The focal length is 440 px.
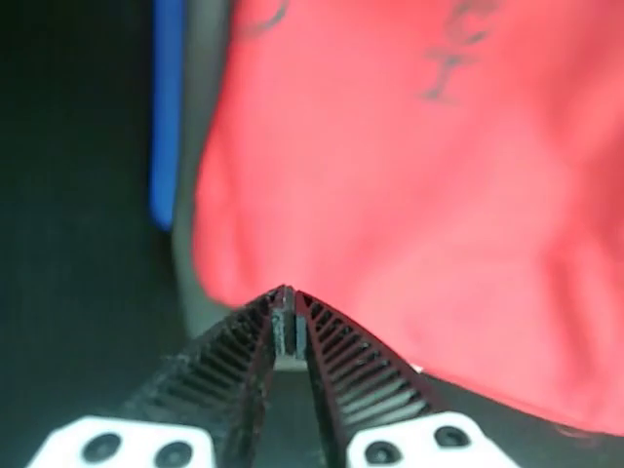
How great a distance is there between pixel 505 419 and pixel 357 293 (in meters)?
0.134

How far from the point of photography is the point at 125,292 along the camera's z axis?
218mm

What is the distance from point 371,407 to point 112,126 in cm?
17.5

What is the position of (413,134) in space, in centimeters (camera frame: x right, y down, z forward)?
(5.0, -4.3, 20.6)

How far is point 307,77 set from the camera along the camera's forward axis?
18.9cm

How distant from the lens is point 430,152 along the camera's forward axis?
20.8 centimetres

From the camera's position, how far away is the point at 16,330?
21.4cm

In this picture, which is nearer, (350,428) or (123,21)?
(350,428)

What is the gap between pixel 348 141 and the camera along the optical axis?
0.653 feet

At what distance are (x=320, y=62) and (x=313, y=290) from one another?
0.099m

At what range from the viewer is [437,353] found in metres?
0.217

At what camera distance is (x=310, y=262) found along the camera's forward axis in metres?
0.200

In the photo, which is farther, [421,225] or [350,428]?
[421,225]

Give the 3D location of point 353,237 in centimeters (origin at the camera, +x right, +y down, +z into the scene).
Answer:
(2.2, 0.5, 20.4)

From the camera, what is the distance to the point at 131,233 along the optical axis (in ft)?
0.697

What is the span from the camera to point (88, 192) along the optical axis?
20.7 cm

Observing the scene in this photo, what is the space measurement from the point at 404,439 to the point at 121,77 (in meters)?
0.189

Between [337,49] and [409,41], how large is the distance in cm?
3.3

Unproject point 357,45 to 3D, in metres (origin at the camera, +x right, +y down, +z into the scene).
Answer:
(0.022, -0.078, 0.191)

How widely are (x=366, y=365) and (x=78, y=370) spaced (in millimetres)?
185
